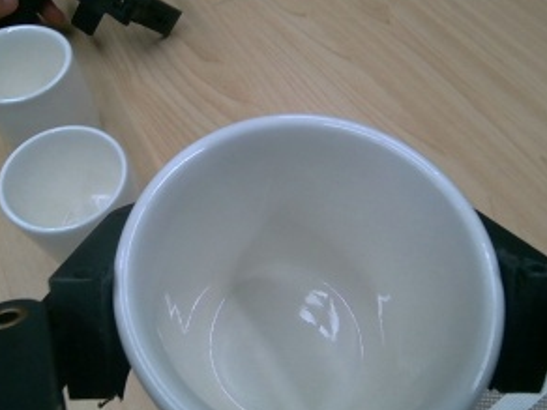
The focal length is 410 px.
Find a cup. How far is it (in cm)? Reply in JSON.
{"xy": [310, 272], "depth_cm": 10.7}
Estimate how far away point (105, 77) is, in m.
0.324
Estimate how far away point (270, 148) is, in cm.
8.9
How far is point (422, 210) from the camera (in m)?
0.083
